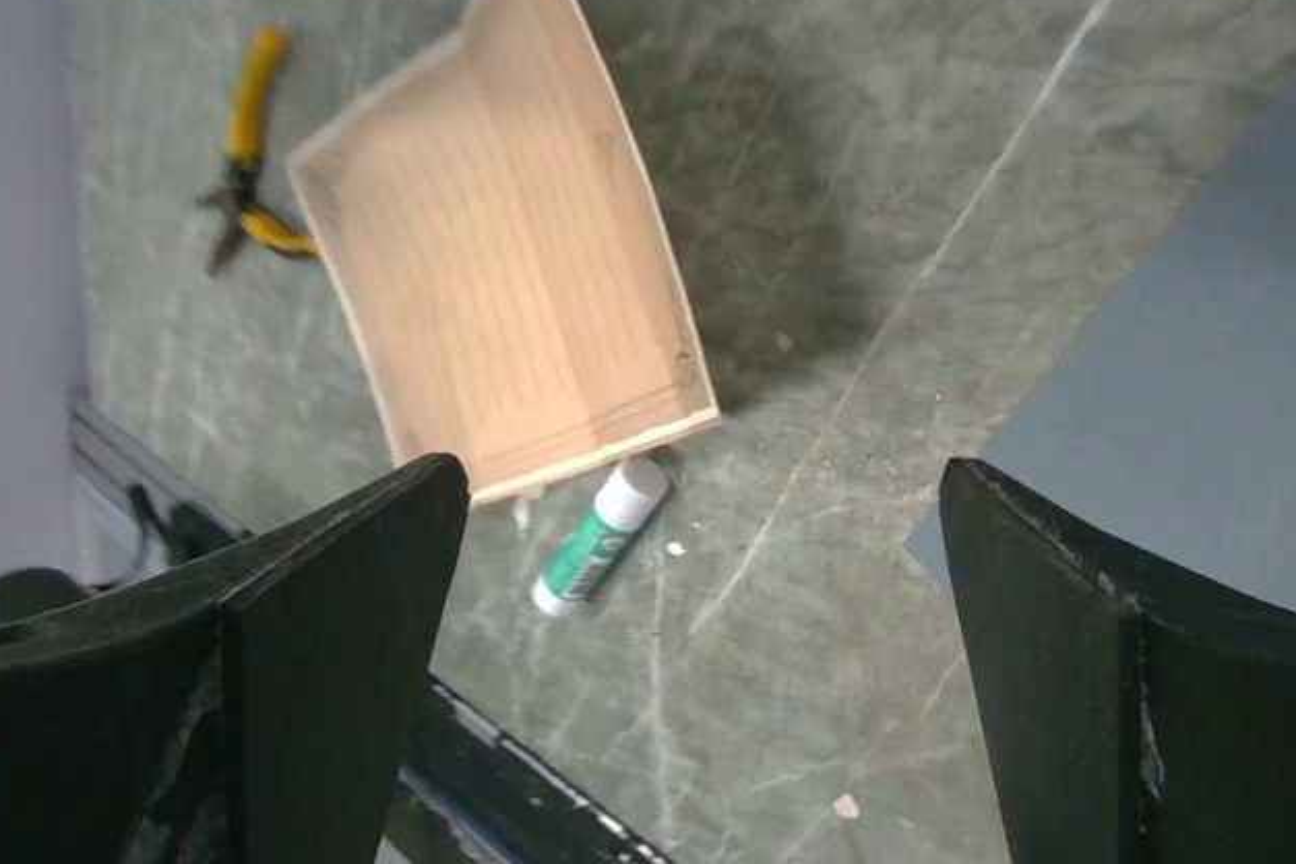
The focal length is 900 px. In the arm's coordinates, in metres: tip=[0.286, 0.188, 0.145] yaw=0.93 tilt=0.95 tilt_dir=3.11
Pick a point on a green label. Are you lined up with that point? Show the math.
Green label: pixel (583, 559)
Going straight down, the gripper lands at: (1009, 380)
Offset right in the picture ≈ -0.155 m
Offset up in the picture ≈ -0.082 m
Picture right, in the arm's axes = (cos(yaw), sin(yaw)) = (cos(0.93), sin(0.93)) = (0.598, 0.802)
Picture up, in the arm's axes = (-sin(yaw), cos(yaw)) = (-0.802, 0.598)
Move = offset right · picture right + offset up · picture up = -0.155 · (0.598, 0.802) + (-0.082) · (-0.802, 0.598) = (-0.027, -0.173) m
Goal = tip + move = (0.286, 0.188) + (-0.027, -0.173) = (0.259, 0.015) m
Distance to move = √((-0.027)² + (-0.173)²) = 0.175 m
Lined up (within 0.02 m)? 0.175 ≥ 0.02, so no
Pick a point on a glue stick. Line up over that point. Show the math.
Glue stick: pixel (633, 490)
Going straight down, the gripper lands at: (1009, 380)
Offset right in the picture ≈ -0.127 m
Offset up in the picture ≈ -0.050 m
Picture right, in the arm's axes = (cos(yaw), sin(yaw)) = (cos(0.93), sin(0.93)) = (0.598, 0.802)
Picture up, in the arm's axes = (-sin(yaw), cos(yaw)) = (-0.802, 0.598)
Move = offset right · picture right + offset up · picture up = -0.127 · (0.598, 0.802) + (-0.050) · (-0.802, 0.598) = (-0.036, -0.132) m
Goal = tip + move = (0.286, 0.188) + (-0.036, -0.132) = (0.250, 0.056) m
Distance to move = √((-0.036)² + (-0.132)²) = 0.137 m
Lined up before the move (within 0.02 m)? 0.137 ≥ 0.02, so no
